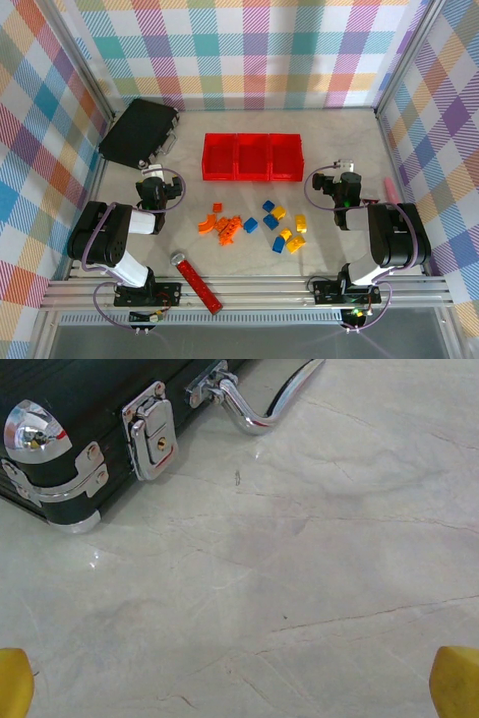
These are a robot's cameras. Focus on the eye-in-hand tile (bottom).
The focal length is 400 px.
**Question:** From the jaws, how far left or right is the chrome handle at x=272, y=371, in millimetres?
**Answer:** Looks like 30 millimetres to the right.

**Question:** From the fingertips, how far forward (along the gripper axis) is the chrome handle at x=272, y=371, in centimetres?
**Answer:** 20.5 centimetres from the fingertips.

